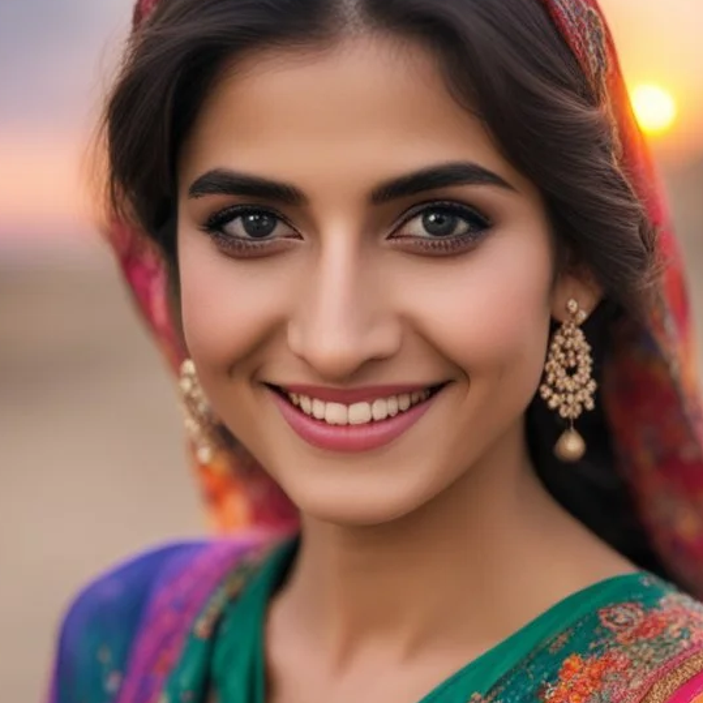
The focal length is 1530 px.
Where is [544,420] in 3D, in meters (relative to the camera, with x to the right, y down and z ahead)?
(0.22, 0.08, 1.73)

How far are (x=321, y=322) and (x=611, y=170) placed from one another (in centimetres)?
33

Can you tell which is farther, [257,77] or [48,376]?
[48,376]

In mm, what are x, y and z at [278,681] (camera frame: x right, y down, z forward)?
(-87, 391, 1790)

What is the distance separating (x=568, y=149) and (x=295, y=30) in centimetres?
28

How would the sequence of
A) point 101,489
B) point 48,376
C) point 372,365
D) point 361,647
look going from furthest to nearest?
point 48,376 > point 101,489 > point 361,647 > point 372,365

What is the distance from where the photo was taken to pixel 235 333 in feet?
4.91

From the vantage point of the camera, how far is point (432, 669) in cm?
163

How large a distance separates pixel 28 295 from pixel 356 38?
13431 millimetres

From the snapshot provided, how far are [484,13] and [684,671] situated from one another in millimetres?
643

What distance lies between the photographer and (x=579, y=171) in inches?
57.5

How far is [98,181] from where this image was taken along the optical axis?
1724 mm

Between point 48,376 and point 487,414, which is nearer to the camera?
point 487,414

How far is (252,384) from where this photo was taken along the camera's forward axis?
60.3 inches

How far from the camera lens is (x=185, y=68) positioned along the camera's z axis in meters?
1.49

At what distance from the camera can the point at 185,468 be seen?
955 centimetres

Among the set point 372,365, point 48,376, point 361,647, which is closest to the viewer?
point 372,365

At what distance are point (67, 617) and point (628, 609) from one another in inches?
31.2

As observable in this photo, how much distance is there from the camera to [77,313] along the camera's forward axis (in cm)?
1402

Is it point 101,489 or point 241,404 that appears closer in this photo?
point 241,404

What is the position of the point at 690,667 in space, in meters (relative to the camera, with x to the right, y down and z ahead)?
(0.33, 0.30, 1.45)

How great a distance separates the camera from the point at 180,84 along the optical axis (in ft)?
4.94

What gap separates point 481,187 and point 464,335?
14 centimetres
